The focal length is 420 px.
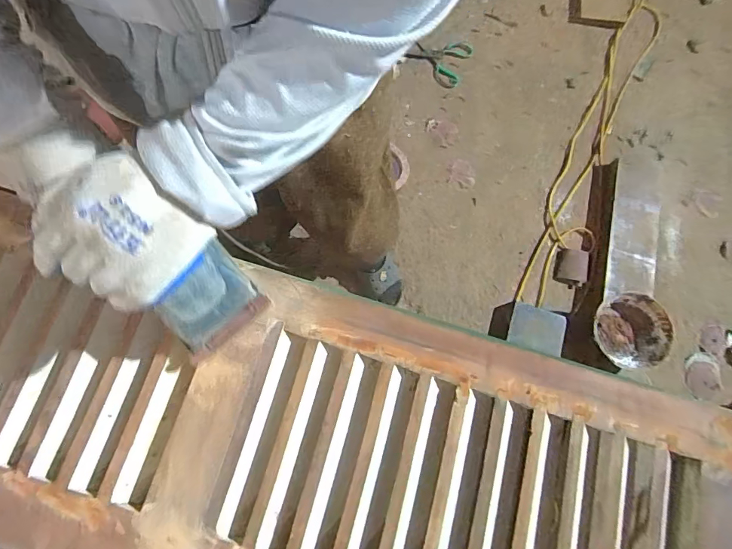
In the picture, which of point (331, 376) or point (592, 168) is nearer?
point (331, 376)

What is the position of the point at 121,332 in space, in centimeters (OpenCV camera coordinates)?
(-26.0, 6.1, 43.9)

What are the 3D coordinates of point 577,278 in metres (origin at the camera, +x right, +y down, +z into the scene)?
(0.636, 0.013, 1.289)

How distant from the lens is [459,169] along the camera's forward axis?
1.35 meters

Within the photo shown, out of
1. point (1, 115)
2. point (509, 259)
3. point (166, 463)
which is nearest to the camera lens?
point (1, 115)

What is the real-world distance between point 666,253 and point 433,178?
743mm

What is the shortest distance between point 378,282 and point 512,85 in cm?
83.0

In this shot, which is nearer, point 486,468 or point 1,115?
point 1,115

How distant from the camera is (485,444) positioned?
1.455 ft

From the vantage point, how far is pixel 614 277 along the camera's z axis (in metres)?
1.23

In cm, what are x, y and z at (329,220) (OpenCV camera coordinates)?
(-6.5, -9.3, 72.3)

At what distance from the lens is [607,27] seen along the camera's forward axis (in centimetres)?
151.7

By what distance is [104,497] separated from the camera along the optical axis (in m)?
0.40

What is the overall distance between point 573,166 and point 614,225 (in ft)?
0.78

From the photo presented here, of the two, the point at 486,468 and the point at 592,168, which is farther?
the point at 592,168

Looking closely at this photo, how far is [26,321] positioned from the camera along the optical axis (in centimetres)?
43.6

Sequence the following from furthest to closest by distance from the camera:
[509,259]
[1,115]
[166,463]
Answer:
[509,259] > [166,463] > [1,115]

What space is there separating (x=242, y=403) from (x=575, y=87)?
152.8 centimetres

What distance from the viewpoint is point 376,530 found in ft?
1.37

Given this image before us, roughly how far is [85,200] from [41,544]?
0.34 metres

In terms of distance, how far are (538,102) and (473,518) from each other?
54.03 inches

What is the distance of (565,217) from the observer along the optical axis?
134.0 centimetres

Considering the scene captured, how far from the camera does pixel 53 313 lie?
439mm
